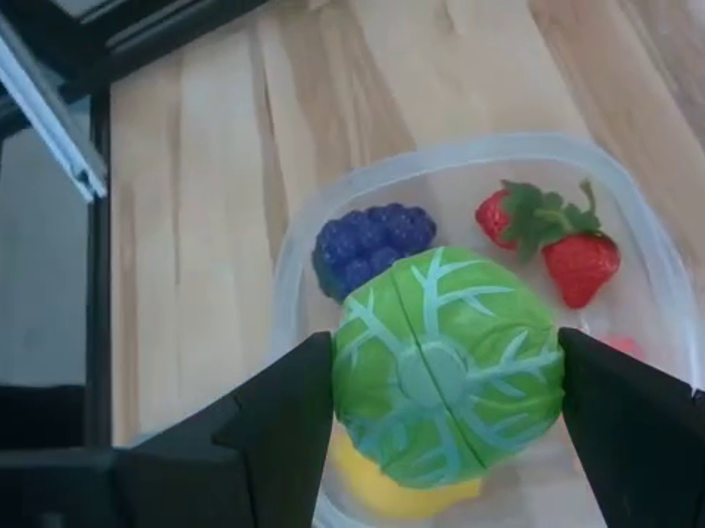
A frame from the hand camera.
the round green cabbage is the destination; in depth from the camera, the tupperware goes closer
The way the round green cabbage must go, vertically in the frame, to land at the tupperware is up.
